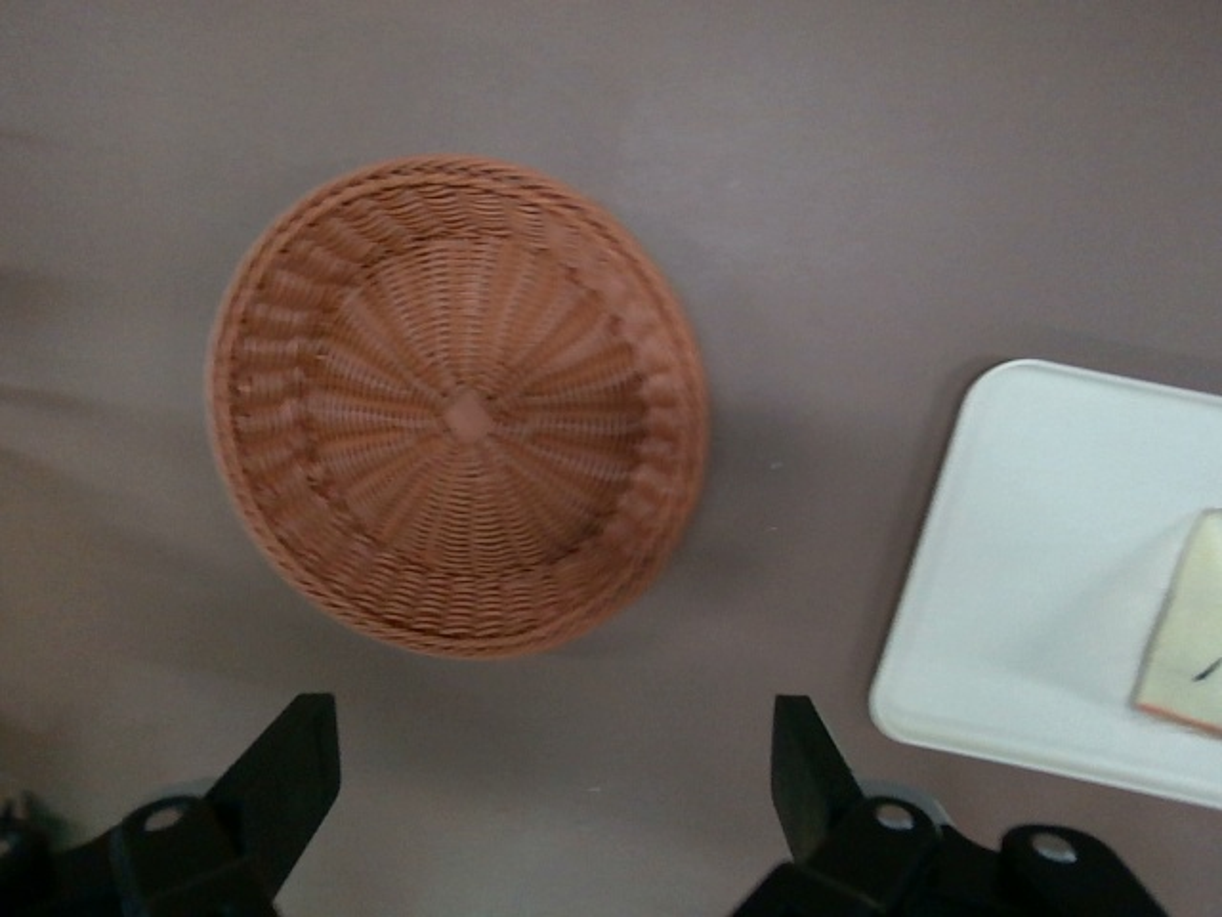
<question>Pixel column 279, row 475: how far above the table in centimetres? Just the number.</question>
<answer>3.4</answer>
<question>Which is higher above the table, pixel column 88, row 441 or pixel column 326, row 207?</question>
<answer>pixel column 326, row 207</answer>
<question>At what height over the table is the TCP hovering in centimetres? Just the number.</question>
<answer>32.3</answer>
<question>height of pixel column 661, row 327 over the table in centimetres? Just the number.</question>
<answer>5.1</answer>
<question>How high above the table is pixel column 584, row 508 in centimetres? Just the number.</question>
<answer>1.8</answer>
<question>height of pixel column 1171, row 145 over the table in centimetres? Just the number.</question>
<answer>0.0</answer>
